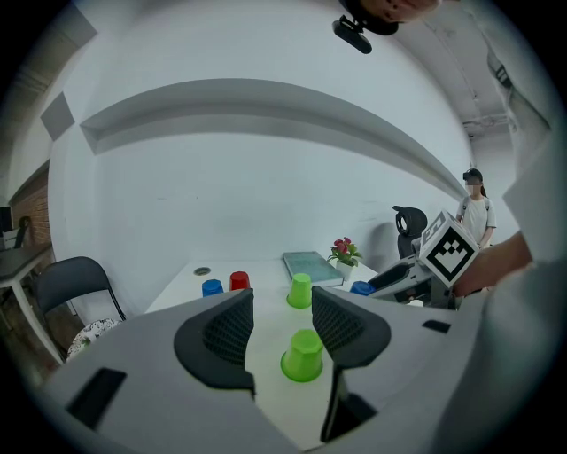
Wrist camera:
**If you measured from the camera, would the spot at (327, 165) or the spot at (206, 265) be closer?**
the spot at (206, 265)

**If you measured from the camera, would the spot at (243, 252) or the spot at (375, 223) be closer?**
the spot at (243, 252)

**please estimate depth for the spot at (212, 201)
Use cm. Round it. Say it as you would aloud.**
fifty-two centimetres

